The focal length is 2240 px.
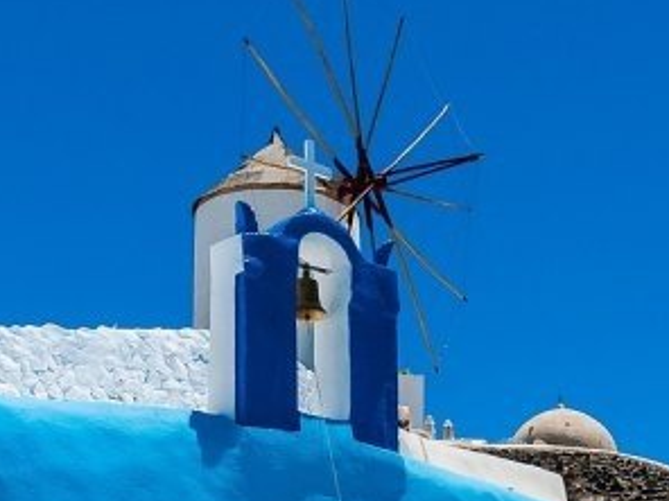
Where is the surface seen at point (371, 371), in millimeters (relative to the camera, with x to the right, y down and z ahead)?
(341, 1103, 20480)

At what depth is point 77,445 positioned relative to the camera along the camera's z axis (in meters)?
17.6

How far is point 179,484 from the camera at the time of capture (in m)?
18.0

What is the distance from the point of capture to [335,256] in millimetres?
20644

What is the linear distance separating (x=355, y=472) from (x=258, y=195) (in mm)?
11061

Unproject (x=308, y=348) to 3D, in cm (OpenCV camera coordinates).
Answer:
(-24, 92, 2113)

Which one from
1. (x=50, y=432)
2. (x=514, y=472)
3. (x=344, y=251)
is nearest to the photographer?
(x=50, y=432)

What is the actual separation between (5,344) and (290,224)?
8.82 feet

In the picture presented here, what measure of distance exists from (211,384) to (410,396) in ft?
51.9

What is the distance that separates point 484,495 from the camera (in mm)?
21440

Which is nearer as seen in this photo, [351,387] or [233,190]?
[351,387]

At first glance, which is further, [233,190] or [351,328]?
[233,190]

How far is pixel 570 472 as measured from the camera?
3583 cm

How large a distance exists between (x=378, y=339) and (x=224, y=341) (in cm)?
198

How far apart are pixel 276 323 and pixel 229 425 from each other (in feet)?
3.36

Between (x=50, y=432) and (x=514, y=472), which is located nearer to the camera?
(x=50, y=432)

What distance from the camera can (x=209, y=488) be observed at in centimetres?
1828

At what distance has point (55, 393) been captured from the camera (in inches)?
770

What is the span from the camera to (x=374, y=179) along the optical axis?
25.7 meters

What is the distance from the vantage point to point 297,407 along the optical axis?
19399mm

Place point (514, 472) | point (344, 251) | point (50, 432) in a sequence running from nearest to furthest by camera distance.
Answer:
point (50, 432) < point (344, 251) < point (514, 472)

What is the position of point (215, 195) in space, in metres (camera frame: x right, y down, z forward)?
(-1.62, -0.76, 30.88)

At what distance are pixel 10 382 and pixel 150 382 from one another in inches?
62.5
